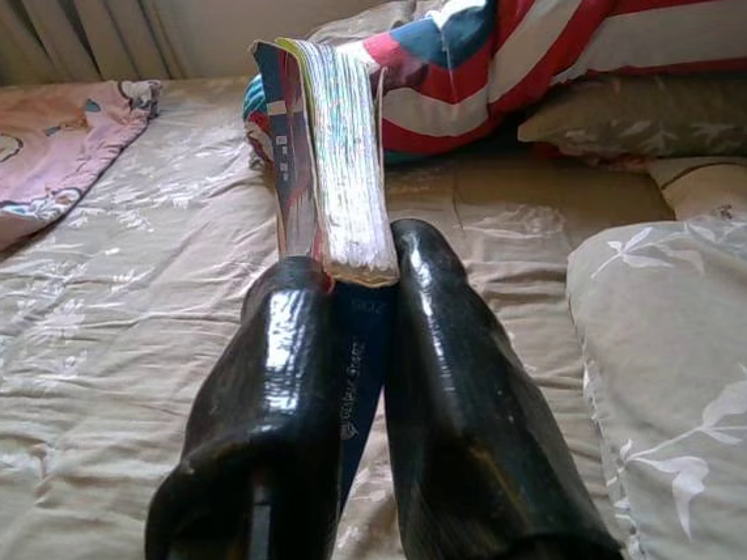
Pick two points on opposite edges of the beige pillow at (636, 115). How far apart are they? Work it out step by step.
Physical span ~ 10.9 cm
Opposite edges: (636, 77), (637, 154)
Span in the image = sqrt((637 - 636)**2 + (154 - 77)**2) = 77 px
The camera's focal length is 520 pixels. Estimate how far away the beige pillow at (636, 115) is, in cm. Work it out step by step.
Distance = focal length * physical span / span in the image = 520 * 10.9 / 77 = 73.6 cm
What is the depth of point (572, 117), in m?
0.74
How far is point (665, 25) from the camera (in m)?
0.65
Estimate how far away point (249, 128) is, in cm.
89.4
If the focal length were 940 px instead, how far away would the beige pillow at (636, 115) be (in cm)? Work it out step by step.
Distance = focal length * physical span / span in the image = 940 * 10.9 / 77 = 133.1 cm
